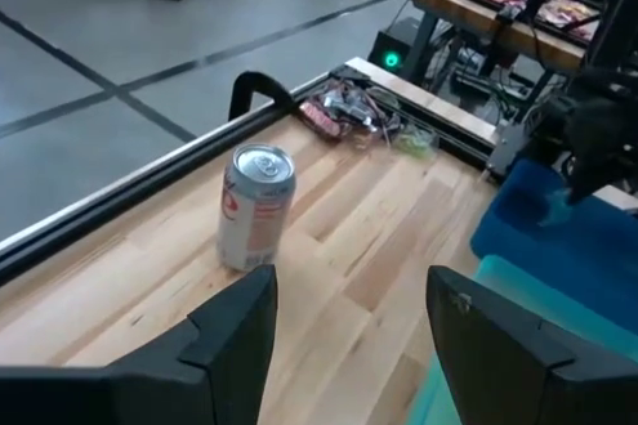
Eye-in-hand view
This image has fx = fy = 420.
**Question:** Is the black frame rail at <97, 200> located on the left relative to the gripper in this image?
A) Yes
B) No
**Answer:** A

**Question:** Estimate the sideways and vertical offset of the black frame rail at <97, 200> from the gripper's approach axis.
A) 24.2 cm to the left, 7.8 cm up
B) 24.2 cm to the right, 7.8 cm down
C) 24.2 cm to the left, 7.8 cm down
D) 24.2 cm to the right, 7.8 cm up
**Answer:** C

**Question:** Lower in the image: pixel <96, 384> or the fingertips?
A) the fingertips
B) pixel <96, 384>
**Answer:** B

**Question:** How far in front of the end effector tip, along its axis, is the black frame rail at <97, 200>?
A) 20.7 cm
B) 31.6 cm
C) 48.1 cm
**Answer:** B

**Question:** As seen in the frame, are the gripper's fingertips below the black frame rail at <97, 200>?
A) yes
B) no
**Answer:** A

